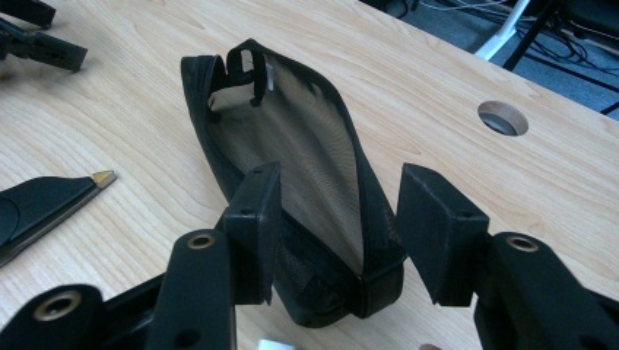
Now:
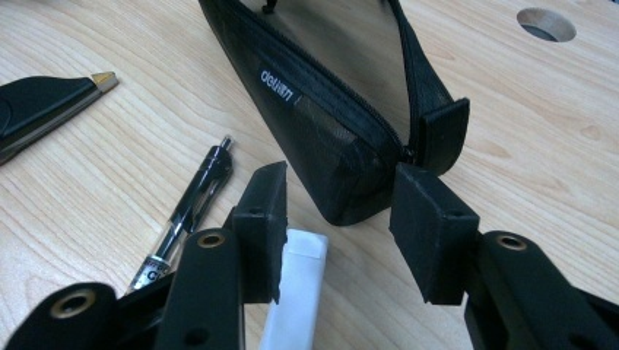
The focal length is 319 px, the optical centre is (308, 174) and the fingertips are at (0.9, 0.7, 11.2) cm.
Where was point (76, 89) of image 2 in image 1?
[79, 190]
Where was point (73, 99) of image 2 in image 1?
[76, 199]
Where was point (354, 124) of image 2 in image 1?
[313, 263]
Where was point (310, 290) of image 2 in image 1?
out of view
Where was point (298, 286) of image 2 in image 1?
out of view
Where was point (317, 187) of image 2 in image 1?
[289, 297]
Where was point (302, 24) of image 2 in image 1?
[284, 116]
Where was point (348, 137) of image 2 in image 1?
[309, 273]
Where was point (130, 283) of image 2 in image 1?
out of view
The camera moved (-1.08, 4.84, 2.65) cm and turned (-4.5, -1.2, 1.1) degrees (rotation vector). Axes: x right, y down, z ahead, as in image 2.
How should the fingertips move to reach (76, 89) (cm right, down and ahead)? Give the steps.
In image 1: (79, 190)
Lens distortion: small
Without the rotation = (79, 190) rotated by (4.5, 1.2, -1.1) degrees = (89, 169)
Disparity in y = 169 - 89 = 80 px
Pixels from centre = 169 - 174 = -5 px
Depth = (focal length × move down - pixels from centre × move ahead) / disparity = (319 × 4.84 - (-5) × 2.65) / 80 = (1543.96 - (-13.25)) / 80 = 1557.21 / 80 = 19.5 cm
Right of the camera ≈ -14.4 cm
Down from the camera ≈ -5.2 cm
From the fingertips = (right, down, depth) - fingertips = (-14.4, -5.2, 19.5) - (0.9, 0.7, 11.2) = (-15.3, -5.9, 8.3) cm
Between the fingers? no
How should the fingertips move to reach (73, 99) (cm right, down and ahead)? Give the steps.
In image 1: (76, 199)
Lens distortion: small
Without the rotation = (76, 199) rotated by (4.5, 1.2, -1.1) degrees = (87, 178)
Disparity in y = 178 - 99 = 79 px
Pixels from centre = 178 - 174 = 4 px
Depth = (focal length × move down - pixels from centre × move ahead) / disparity = (319 × 4.84 - 4 × 2.65) / 79 = (1543.96 - 10.6) / 79 = 1533.36 / 79 = 19.4 cm
Right of the camera ≈ -14.5 cm
Down from the camera ≈ -4.6 cm
From the fingertips = (right, down, depth) - fingertips = (-14.5, -4.6, 19.4) - (0.9, 0.7, 11.2) = (-15.4, -5.3, 8.2) cm
Between the fingers? no
